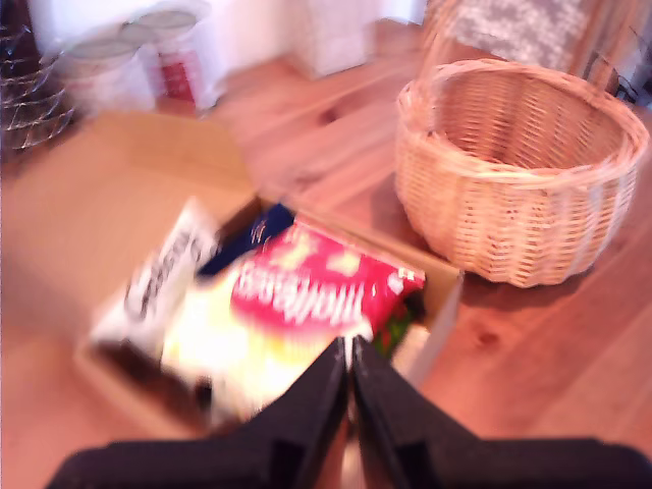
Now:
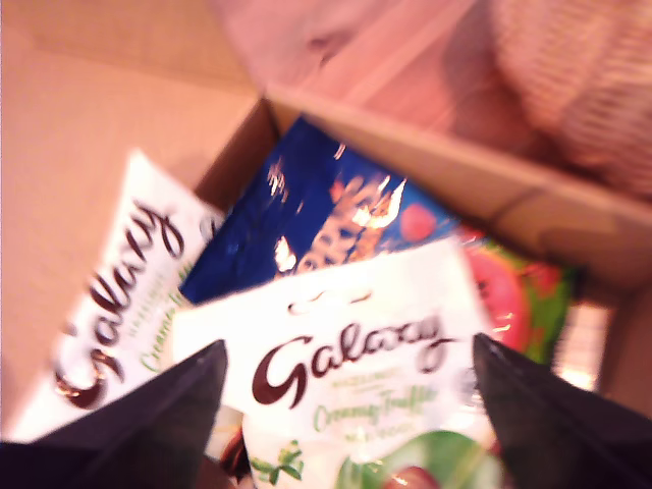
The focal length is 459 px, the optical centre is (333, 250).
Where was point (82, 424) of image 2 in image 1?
on the gripper
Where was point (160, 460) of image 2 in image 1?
on the gripper
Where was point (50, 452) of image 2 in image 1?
on the gripper
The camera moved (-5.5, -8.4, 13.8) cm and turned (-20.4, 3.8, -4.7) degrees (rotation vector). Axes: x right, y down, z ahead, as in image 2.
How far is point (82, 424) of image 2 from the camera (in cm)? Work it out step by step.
In image 1: it moves with the camera, so can't triangulate
Depth ≈ 8.6 cm
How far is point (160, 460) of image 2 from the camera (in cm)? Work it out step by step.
In image 1: it moves with the camera, so can't triangulate
Depth ≈ 9.5 cm
